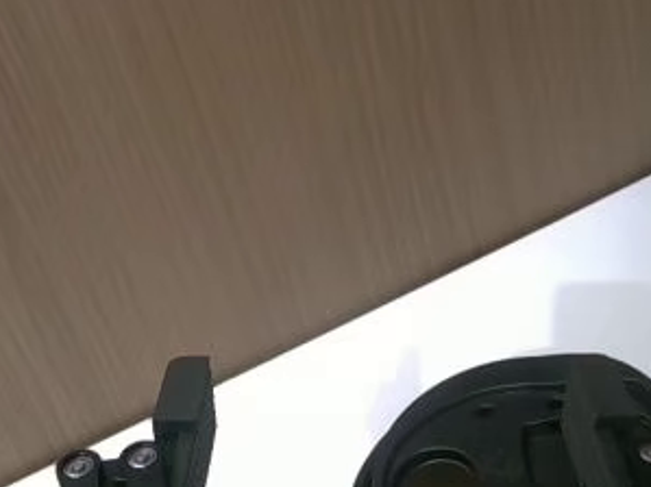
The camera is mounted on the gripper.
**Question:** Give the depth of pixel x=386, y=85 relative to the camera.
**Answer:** Approx. 41.2 centimetres

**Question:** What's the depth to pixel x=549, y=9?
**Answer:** Approx. 43.3 centimetres

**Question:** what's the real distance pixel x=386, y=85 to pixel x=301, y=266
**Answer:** Approx. 9.9 centimetres

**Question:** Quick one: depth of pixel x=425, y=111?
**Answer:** Approx. 42.7 centimetres

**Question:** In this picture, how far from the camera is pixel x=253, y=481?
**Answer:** Approx. 37.1 centimetres

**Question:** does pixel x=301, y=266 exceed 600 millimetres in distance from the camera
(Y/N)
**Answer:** N

